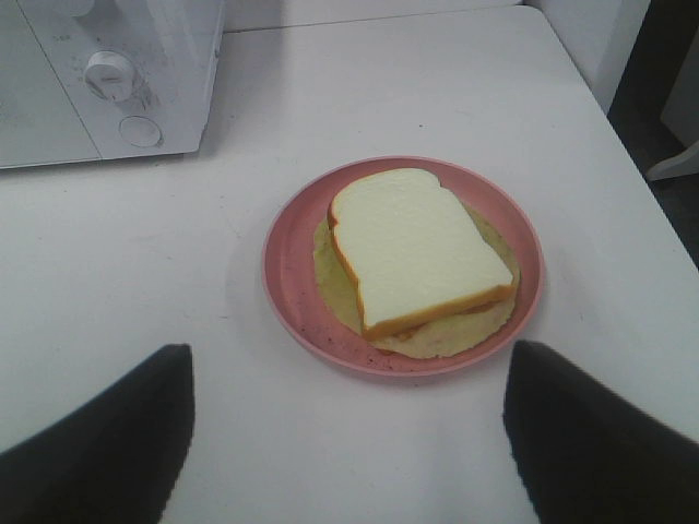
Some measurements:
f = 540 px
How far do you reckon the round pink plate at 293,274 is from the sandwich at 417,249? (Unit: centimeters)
10.6 centimeters.
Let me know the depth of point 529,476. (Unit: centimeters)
10.9 centimeters.
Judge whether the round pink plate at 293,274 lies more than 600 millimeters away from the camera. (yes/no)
No.
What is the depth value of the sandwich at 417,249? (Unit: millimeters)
382 millimeters.
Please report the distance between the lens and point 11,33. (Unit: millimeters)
420 millimeters.
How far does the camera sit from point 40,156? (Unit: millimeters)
516 millimeters.
